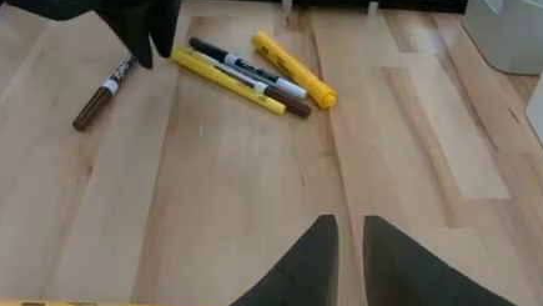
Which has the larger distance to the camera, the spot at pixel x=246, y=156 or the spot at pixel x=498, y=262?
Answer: spot at pixel x=246, y=156
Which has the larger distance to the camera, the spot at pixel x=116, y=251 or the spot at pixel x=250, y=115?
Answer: spot at pixel x=250, y=115
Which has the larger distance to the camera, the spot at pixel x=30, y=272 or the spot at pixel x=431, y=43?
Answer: spot at pixel x=431, y=43
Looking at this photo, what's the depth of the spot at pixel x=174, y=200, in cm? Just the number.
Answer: 29.0
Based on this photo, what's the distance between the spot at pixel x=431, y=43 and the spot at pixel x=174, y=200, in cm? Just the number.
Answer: 34.3
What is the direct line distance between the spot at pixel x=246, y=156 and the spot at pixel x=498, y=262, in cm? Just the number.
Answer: 19.8
